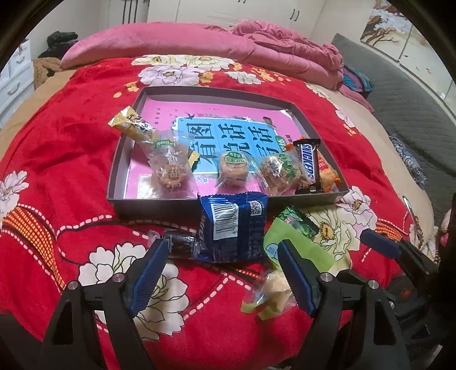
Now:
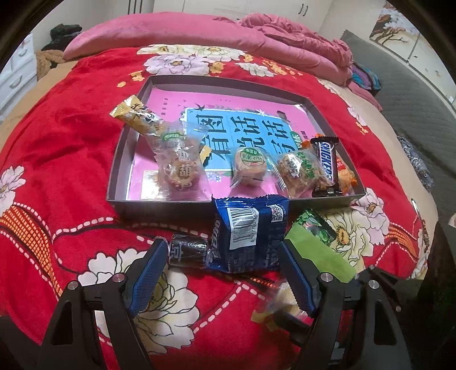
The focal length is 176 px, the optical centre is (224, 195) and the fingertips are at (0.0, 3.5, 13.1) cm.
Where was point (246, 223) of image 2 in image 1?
[227, 216]
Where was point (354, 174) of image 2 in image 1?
[338, 172]
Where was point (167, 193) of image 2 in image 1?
[159, 193]
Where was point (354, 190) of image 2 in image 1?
[338, 188]
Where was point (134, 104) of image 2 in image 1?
[130, 114]
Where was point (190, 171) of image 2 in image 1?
[179, 173]
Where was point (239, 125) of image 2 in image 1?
[226, 132]
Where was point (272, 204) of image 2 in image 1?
[252, 200]
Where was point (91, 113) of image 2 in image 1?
[89, 122]
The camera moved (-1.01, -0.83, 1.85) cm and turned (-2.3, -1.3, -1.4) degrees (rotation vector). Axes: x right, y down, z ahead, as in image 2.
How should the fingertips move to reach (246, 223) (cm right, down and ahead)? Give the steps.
Same point in image 1: (227, 216)
Lens distortion: small
Corrected for the turn = (227, 216) rotated by (2.3, 1.3, 1.4) degrees = (231, 209)
Disparity in x = 231 - 246 = -15 px
Pixels from centre = 231 - 224 = 7 px
Depth = (focal length · move right - pixels from centre · move ahead) / disparity = (176 · (-1.01) - 7 · 1.85) / (-15) = (-177.76 - 12.95) / (-15) = -190.71 / (-15) = 12.7 cm
Right of the camera = (x - centre x) · depth / focal length = (246 - 224) · 12.7 / 176 = 1.6 cm
Down from the camera = (y - centre y) · depth / focal length = (223 - 195) · 12.7 / 176 = 2.0 cm
Offset = (right, down, depth) - fingertips = (1.6, 2.0, 12.7) - (0.0, 3.5, 13.1) = (1.6, -1.5, -0.4) cm
Between the fingers? maybe
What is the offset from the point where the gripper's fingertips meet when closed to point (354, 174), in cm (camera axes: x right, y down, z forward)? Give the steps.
Same point in image 1: (338, 172)
Lens distortion: too large to triangulate
Depth ≈ 21.0 cm
Right of the camera ≈ 19.5 cm
Down from the camera ≈ -3.2 cm
Offset = (right, down, depth) - fingertips = (19.5, -3.2, 21.0) - (0.0, 3.5, 13.1) = (19.5, -6.7, 7.9) cm
Between the fingers? no
